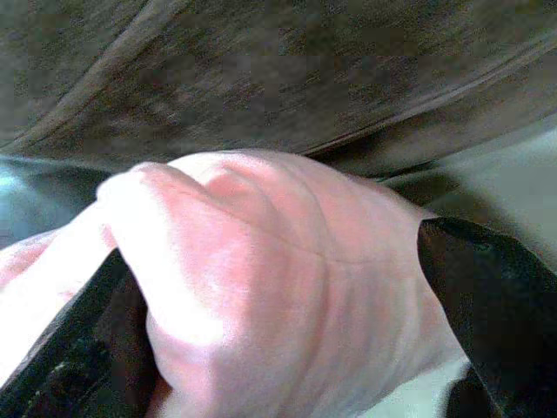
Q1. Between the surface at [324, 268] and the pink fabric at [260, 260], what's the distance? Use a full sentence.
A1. The direct distance between the surface at [324, 268] and the pink fabric at [260, 260] works out to 31 mm.

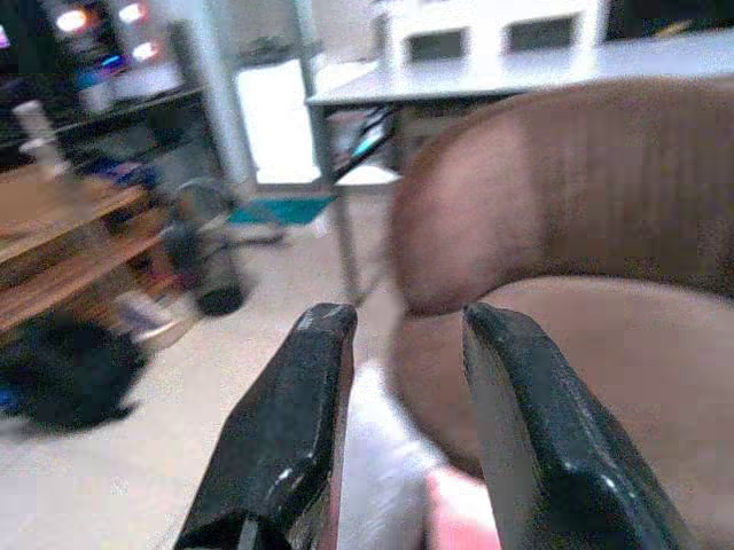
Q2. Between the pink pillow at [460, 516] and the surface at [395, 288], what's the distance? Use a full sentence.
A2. The direct distance between the pink pillow at [460, 516] and the surface at [395, 288] works out to 401 mm.

